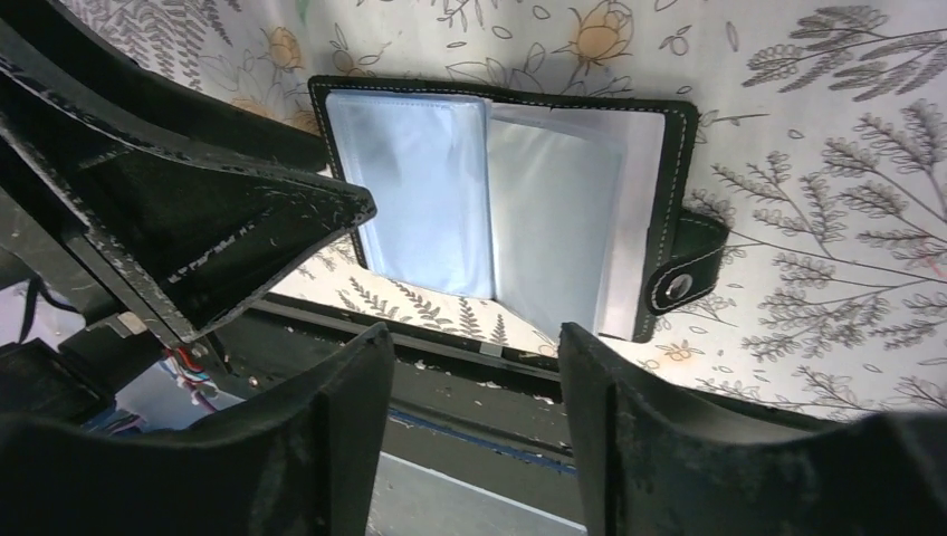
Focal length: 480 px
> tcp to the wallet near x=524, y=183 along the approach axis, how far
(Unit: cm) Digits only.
6.2
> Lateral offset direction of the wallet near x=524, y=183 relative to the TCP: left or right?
right
